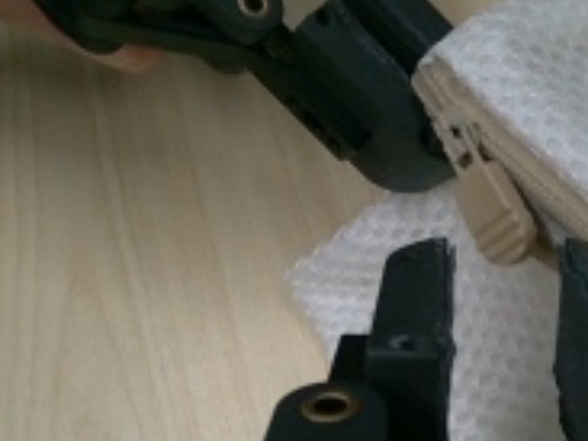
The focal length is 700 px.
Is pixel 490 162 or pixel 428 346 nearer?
pixel 428 346

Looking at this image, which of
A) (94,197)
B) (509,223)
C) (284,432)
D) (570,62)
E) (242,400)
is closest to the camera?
(284,432)

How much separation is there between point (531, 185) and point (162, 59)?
15.5 centimetres

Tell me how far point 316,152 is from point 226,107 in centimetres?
3.6

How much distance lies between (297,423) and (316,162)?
0.429 ft

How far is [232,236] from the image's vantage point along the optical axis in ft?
0.61

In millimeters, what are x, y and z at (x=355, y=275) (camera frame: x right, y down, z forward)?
(14, 12, 156)

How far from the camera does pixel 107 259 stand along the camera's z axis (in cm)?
19.5

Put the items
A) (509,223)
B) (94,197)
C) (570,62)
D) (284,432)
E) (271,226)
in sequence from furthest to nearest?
1. (94,197)
2. (271,226)
3. (570,62)
4. (509,223)
5. (284,432)

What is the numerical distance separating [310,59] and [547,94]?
0.141 ft

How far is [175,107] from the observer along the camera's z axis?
0.22 metres

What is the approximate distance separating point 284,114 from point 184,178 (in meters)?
0.03

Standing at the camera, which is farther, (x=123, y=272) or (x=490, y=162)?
(x=123, y=272)

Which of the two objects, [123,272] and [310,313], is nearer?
[310,313]

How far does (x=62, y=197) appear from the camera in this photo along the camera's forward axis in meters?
0.21

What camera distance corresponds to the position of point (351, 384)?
0.226 ft

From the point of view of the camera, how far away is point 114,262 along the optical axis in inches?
7.61

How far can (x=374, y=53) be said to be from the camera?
5.03 inches

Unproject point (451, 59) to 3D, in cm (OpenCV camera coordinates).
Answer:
(2.8, -2.9, 12.2)

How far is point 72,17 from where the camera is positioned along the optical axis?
126 millimetres

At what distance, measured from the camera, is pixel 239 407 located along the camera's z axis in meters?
0.16

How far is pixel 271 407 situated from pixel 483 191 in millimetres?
73

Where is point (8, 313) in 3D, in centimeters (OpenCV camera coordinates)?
(-7.1, 2.4, 19.5)
